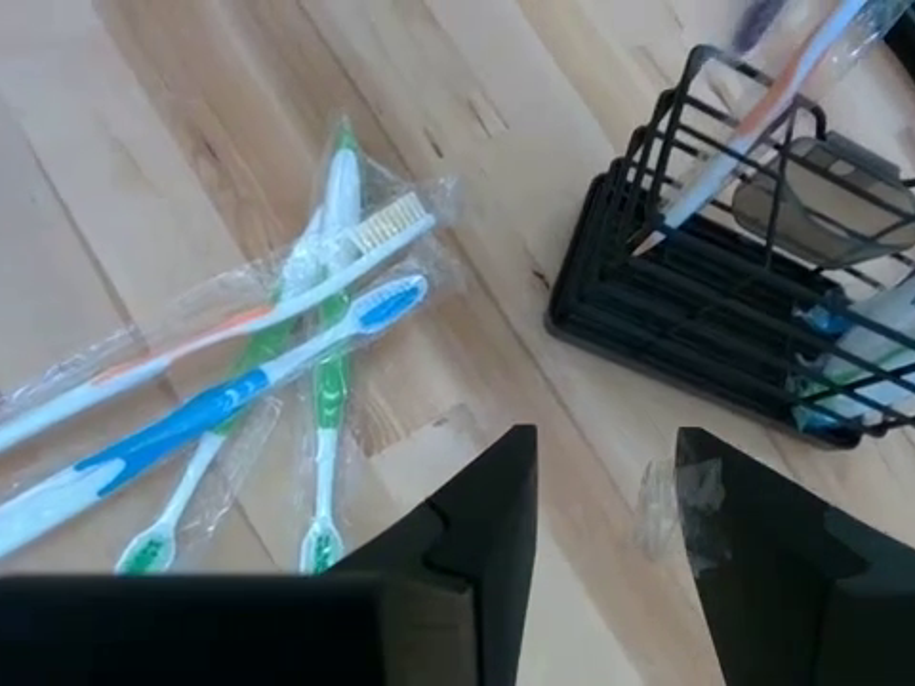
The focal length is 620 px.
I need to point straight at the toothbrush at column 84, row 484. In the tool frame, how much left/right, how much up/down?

Left 159 mm; down 55 mm

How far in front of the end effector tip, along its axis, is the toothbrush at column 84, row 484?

Approximately 72 mm

